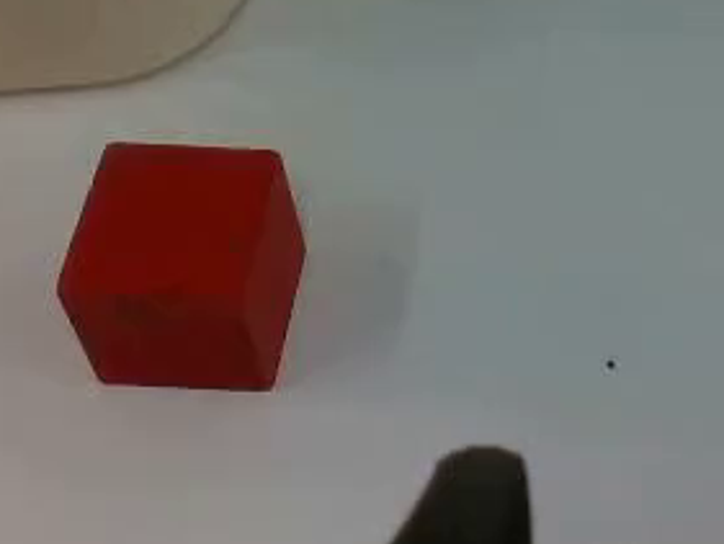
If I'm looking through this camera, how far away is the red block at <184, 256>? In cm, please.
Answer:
40.8 cm.
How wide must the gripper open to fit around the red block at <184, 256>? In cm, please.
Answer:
6.7 cm.
